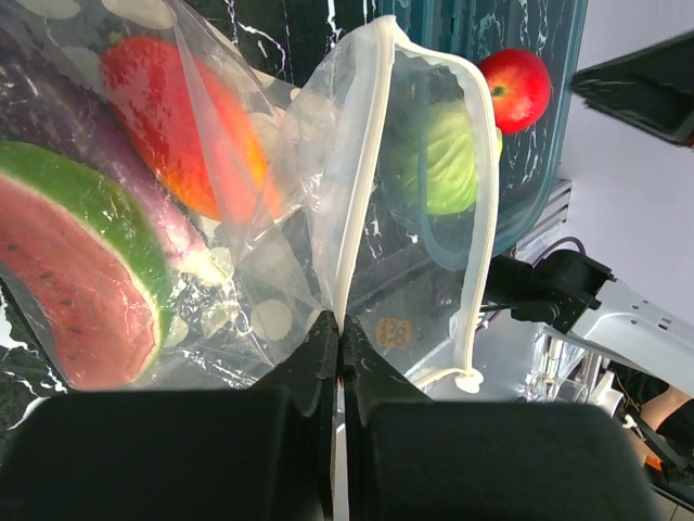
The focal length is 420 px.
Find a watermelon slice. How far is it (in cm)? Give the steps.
Pixel: (78, 239)
Edges: (24, 283), (145, 220)
Apparent span = √((145 − 24)² + (283 − 220)²) = 136 px
Real span ≈ 6.2 cm
Depth = focal length × real span / apparent span = 420 × 6.2 / 136 = 19.1 cm
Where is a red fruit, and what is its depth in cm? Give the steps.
Pixel: (516, 75)
Edges: (506, 49), (530, 124)
Apparent span = √((530 − 506)² + (124 − 49)²) = 79 px
Real span ≈ 7.6 cm
Depth = focal length × real span / apparent span = 420 × 7.6 / 79 = 40.4 cm
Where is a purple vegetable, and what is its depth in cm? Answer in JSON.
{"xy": [49, 113], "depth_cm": 19.2}
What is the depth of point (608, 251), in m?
0.753
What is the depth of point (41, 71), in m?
0.190
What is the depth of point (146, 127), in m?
0.211
